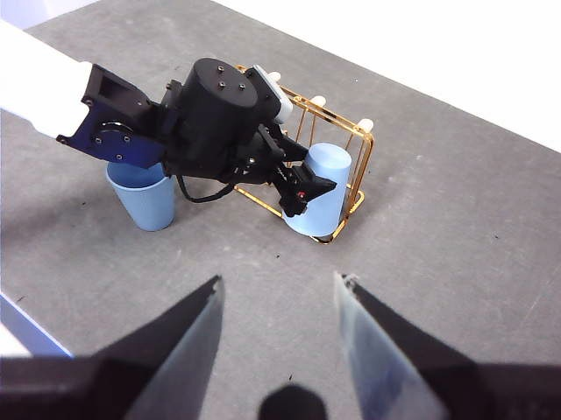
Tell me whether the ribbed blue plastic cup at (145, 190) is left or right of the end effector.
Left, no doubt.
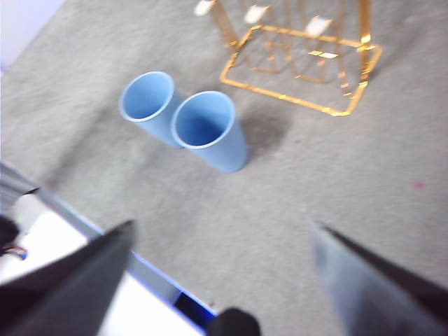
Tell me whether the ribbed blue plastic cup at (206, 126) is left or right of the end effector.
Left, no doubt.
